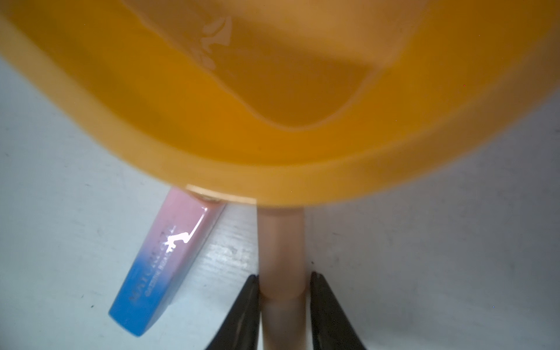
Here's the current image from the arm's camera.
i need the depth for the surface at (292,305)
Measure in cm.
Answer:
It's roughly 8.1 centimeters from the lens.
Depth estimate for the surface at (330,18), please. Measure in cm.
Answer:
I'd say 8.1 centimeters.
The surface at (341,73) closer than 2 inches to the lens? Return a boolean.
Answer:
False
